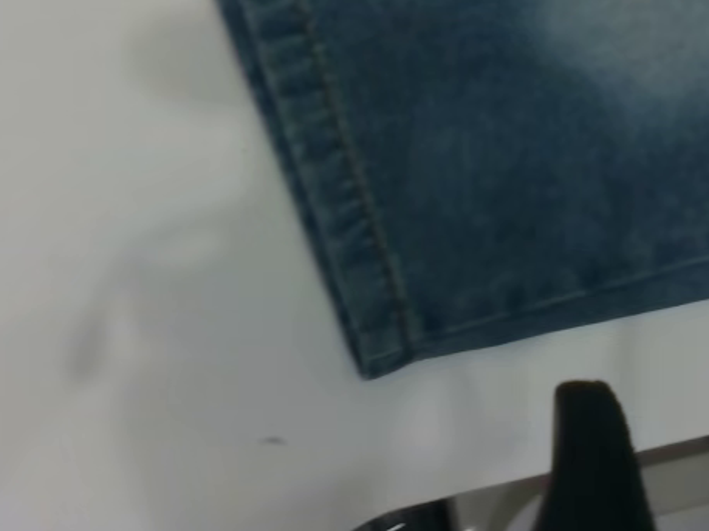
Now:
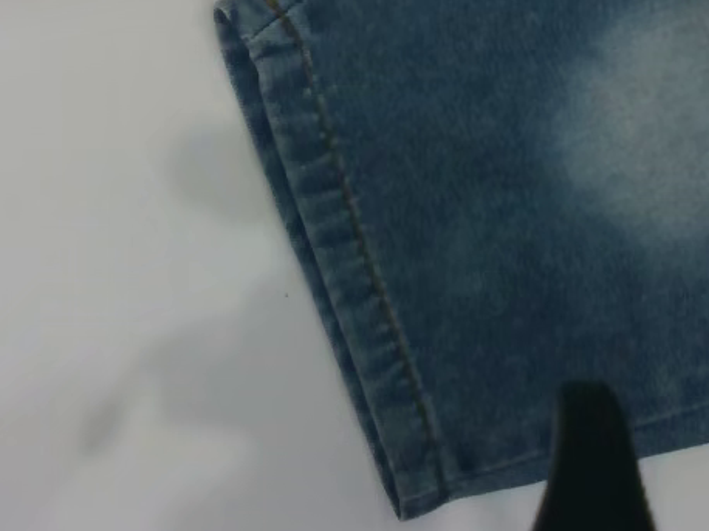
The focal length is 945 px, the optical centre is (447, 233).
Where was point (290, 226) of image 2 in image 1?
[249, 74]
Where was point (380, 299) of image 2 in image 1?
[343, 154]
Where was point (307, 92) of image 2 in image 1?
out of view
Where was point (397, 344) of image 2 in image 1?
[361, 202]
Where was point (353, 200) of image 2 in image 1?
[318, 48]
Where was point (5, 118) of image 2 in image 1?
out of view
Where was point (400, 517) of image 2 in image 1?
[363, 376]
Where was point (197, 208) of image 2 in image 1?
[148, 51]
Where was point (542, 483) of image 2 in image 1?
[508, 345]
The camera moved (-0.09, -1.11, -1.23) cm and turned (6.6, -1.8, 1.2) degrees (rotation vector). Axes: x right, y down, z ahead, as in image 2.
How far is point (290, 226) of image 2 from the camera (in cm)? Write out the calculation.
In image 1: (249, 74)
Lens distortion: small
Without the rotation = (249, 74) rotated by (-6.6, 1.8, -1.2) degrees = (280, 189)
Shift in y = 189 - 226 = -37 px
Pixels from centre = 189 - 233 = -44 px
Depth = (focal length * move down - pixels from centre * move ahead) / shift = (945 * (-1.11) - (-44) * (-1.23)) / (-37) = (-1048.95 - 54.12) / (-37) = -1103.07 / (-37) = 29.8 cm
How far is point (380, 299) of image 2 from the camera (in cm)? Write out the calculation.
In image 1: (343, 154)
Lens distortion: small
Without the rotation = (343, 154) rotated by (-6.6, 1.8, -1.2) degrees = (373, 265)
Shift in y = 265 - 299 = -34 px
Pixels from centre = 265 - 233 = 32 px
Depth = (focal length * move down - pixels from centre * move ahead) / shift = (945 * (-1.11) - 32 * (-1.23)) / (-34) = (-1048.95 - (-39.36)) / (-34) = -1009.59 / (-34) = 29.7 cm
